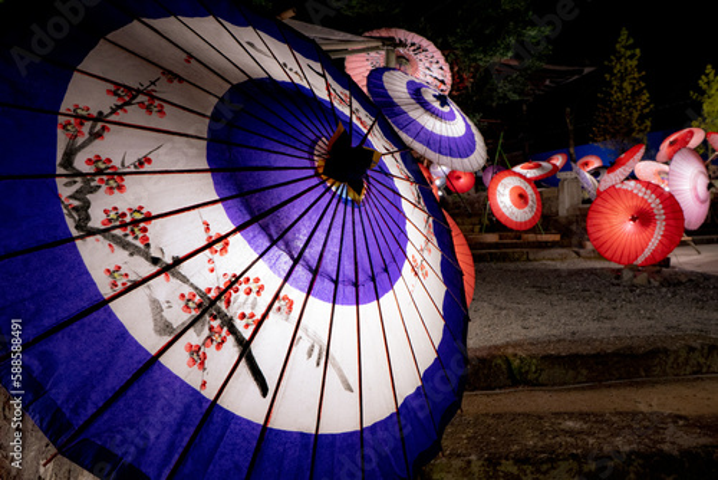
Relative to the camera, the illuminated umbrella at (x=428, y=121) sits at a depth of 3.4 metres.
